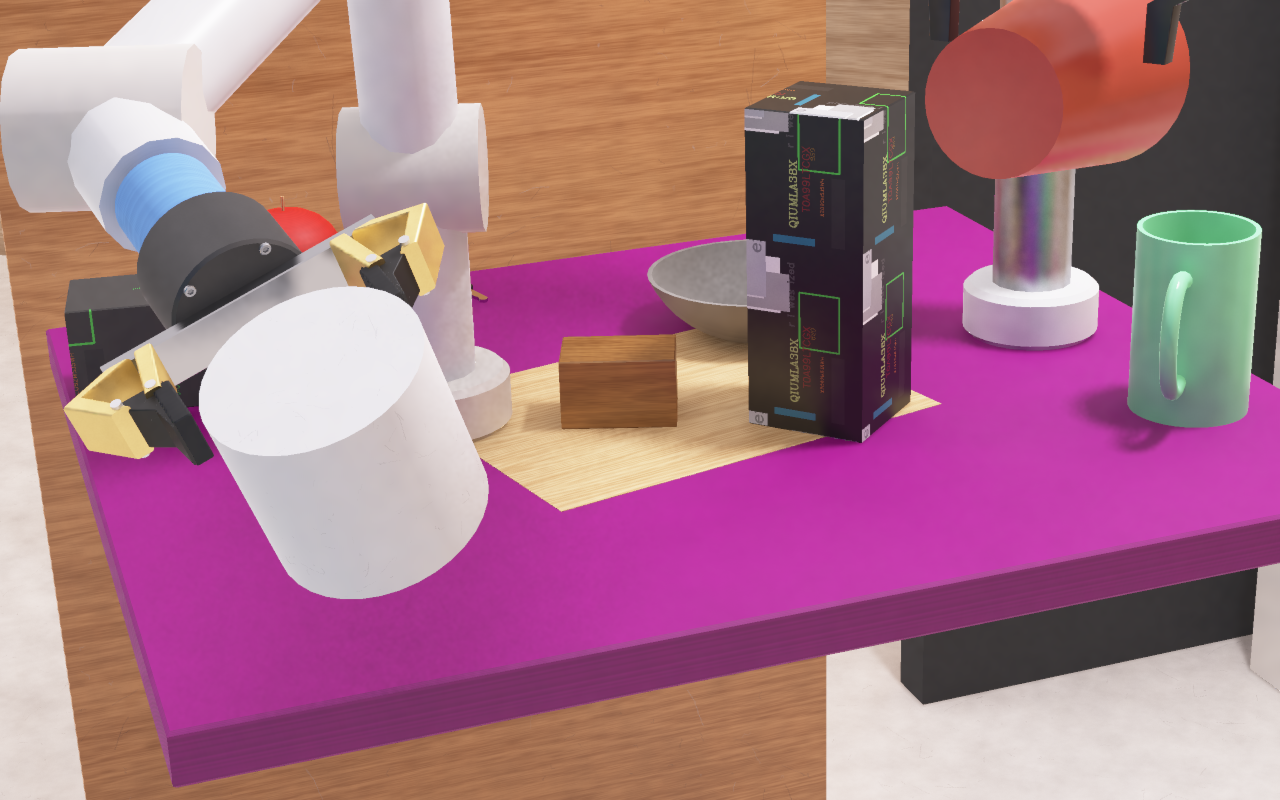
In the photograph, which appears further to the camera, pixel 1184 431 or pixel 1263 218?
pixel 1263 218

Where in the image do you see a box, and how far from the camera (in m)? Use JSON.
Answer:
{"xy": [829, 257], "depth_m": 1.222}

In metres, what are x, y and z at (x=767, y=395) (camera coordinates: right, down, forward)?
(0.076, -0.003, 1.274)

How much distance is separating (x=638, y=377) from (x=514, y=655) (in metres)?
0.291

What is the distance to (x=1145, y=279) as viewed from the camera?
49.21 inches

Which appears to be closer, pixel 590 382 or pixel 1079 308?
pixel 590 382

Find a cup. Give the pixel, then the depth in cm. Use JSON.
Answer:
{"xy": [1053, 88], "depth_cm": 86.2}

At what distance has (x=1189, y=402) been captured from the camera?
1.255 m

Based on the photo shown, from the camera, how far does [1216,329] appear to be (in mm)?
1238

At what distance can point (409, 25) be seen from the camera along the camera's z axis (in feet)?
3.851

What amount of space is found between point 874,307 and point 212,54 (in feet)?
1.391

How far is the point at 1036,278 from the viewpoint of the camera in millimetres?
1388

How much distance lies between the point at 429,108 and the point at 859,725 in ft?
5.031

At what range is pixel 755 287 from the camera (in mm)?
1253

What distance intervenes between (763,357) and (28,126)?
1.568 ft

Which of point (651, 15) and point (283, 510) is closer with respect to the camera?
point (283, 510)

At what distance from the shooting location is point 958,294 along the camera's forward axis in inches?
59.06

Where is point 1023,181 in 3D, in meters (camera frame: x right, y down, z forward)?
(0.245, -0.139, 1.367)

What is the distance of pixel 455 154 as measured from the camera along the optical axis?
3.977 ft
